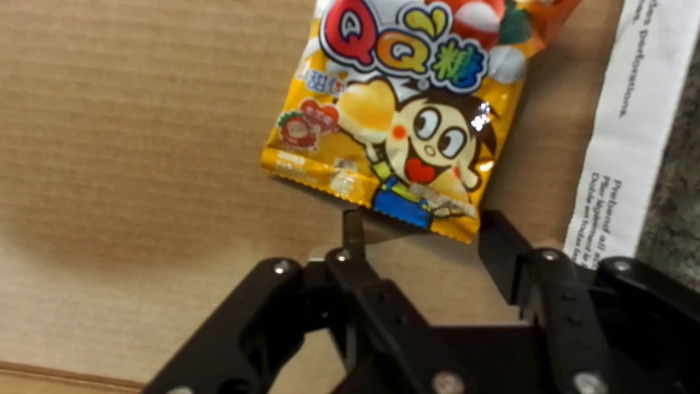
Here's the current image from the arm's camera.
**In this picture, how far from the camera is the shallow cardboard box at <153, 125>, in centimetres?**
17.4 centimetres

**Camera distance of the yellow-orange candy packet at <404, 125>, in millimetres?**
149 millimetres

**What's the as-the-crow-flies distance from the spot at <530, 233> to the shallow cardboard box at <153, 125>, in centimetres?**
16.9 centimetres

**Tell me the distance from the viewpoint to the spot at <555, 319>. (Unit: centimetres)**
9.0 centimetres

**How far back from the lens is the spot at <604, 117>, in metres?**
0.150 metres

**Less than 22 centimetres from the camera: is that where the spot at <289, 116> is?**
Yes

